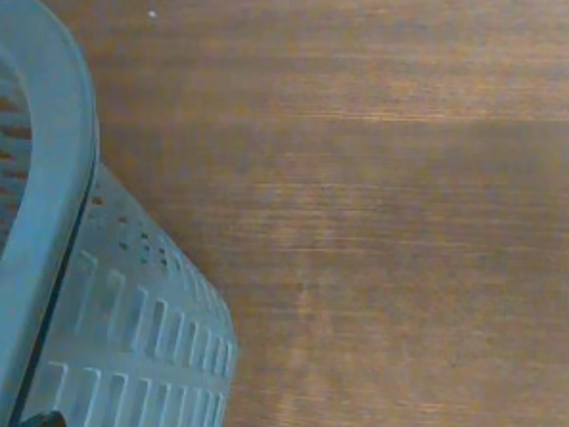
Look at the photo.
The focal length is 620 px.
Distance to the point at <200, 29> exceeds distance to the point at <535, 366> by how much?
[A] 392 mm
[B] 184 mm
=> [B]
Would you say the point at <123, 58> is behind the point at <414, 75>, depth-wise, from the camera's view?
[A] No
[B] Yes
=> [B]
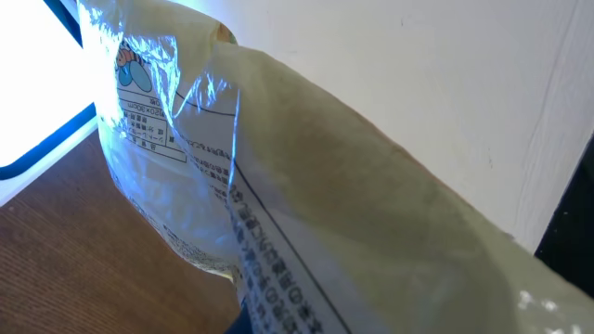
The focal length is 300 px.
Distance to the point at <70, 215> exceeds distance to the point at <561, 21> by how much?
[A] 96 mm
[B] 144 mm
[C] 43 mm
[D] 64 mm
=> [A]
